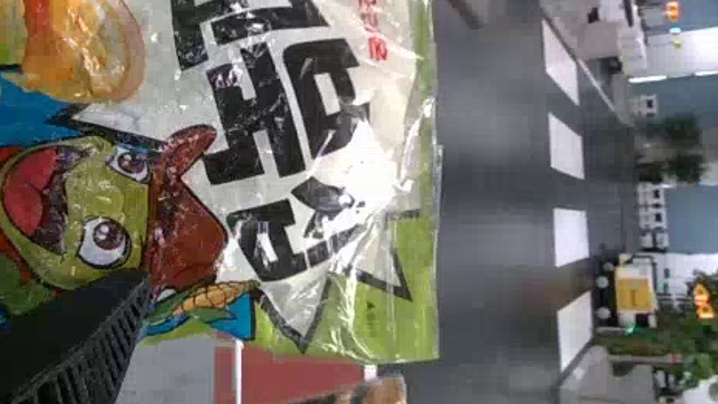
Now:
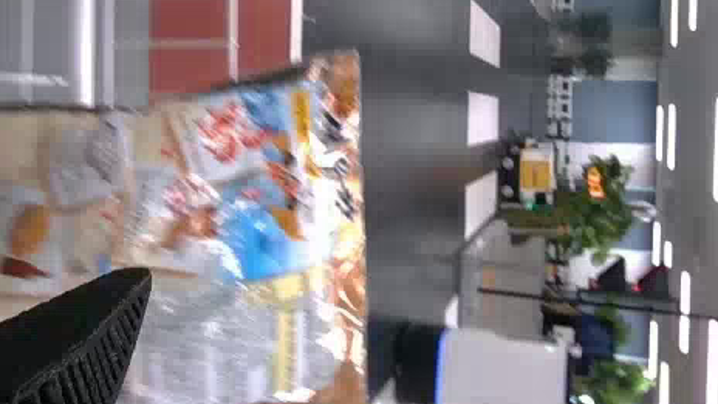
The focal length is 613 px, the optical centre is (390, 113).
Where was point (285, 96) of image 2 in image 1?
out of view
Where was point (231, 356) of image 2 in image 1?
out of view
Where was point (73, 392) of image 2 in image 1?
on the gripper
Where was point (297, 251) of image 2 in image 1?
out of view
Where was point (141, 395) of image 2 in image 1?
out of view
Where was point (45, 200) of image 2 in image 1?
out of view
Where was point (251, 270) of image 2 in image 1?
out of view
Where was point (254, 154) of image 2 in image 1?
out of view
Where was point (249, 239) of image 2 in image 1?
out of view
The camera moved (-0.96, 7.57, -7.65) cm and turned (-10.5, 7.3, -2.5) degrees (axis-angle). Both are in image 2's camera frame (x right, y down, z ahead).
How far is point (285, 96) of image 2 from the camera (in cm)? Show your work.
Same point in image 1: out of view, so can't triangulate
Depth ≈ 26.6 cm
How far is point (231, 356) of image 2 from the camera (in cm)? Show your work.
Same point in image 1: out of view, so can't triangulate
Depth ≈ 24.8 cm
